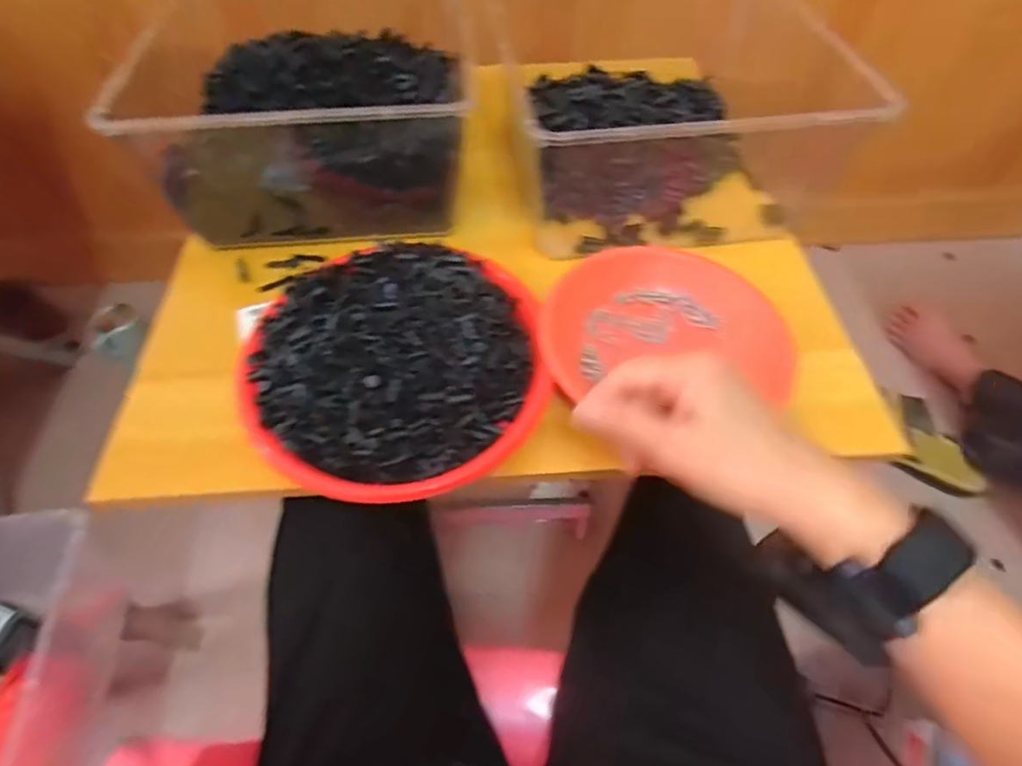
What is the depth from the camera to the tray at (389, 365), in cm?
43.7
